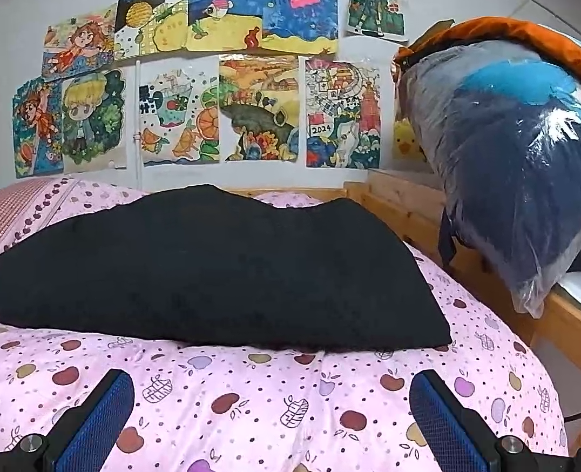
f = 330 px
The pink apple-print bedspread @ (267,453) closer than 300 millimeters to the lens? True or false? true
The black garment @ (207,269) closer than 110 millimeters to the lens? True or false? false
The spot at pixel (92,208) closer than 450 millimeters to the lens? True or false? false
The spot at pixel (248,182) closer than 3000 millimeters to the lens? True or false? true
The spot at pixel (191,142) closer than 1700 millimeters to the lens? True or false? true
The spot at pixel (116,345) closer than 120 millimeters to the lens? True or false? false
